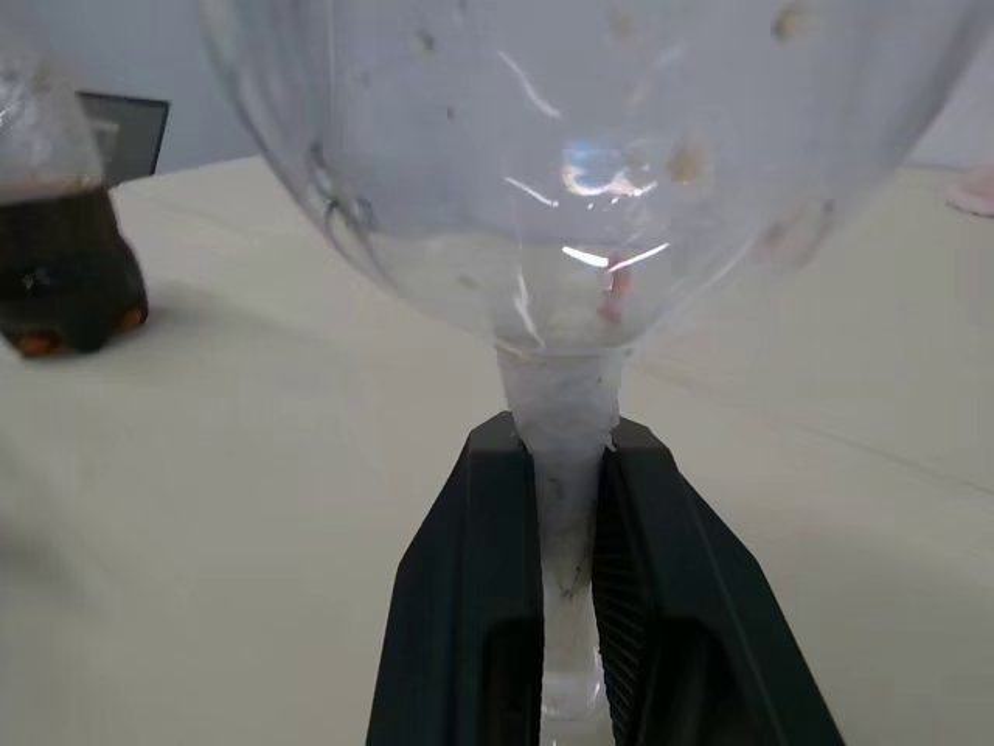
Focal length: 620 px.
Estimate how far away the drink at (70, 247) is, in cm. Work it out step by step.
Actual size ~ 7.0 cm
Edges: (67, 183), (75, 350)
Size in pixels = sqrt((75 - 67)**2 + (350 - 183)**2) = 167 px
Distance = focal length * actual size / size in pixels = 620 * 7.0 / 167 = 26.0 cm
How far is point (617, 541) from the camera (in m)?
0.07
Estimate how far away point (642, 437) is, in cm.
8.2
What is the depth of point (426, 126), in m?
0.07
